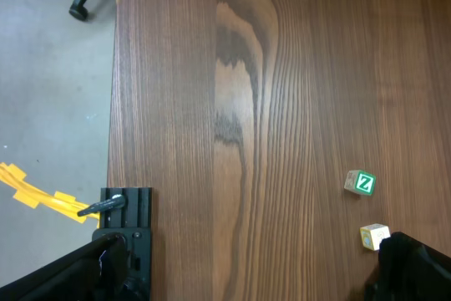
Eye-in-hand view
### Do you know how wide the green-faced cube at pixel (360, 181) is, in mm?
39

### Estimate the distance from the camera to the green-faced cube at pixel (360, 181). Use mm.
398

